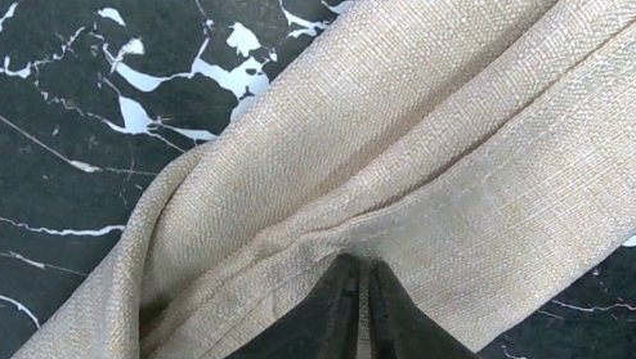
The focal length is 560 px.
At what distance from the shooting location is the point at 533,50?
0.392ft

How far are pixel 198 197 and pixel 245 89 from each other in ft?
0.10

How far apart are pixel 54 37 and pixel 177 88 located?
30mm

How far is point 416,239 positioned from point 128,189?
0.252 feet

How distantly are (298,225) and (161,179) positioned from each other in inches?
1.33

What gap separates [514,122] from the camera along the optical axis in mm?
126

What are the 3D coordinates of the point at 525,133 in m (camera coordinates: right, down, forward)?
(0.049, -0.011, 0.126)

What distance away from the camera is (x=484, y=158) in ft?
0.42

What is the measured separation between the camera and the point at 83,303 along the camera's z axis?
0.15 meters

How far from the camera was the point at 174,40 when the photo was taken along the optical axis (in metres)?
0.14

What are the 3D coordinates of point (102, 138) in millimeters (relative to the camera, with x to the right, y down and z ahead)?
(-54, -10, 147)

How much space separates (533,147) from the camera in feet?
0.42

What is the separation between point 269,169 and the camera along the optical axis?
0.13m

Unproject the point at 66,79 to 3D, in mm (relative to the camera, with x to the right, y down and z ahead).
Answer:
(-61, -24, 142)

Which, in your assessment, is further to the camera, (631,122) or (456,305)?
(456,305)

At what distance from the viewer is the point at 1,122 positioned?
0.15 metres

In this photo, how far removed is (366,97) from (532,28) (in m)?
0.04

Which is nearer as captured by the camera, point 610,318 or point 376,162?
point 376,162

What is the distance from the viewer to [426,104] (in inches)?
5.05

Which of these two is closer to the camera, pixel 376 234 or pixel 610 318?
pixel 376 234

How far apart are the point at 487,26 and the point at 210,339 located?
0.10 m
